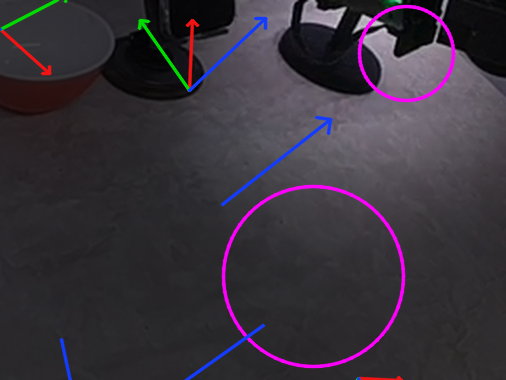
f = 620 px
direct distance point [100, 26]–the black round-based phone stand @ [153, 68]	6.6 cm
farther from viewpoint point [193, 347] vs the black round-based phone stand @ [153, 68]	The black round-based phone stand @ [153, 68]
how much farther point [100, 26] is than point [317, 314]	7.0 cm
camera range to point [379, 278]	43.8 cm
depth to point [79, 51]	47.1 cm
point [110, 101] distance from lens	49.2 cm
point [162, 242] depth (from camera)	40.2 cm
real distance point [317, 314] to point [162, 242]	11.2 cm
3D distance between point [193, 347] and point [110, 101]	23.1 cm
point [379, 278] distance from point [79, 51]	29.0 cm
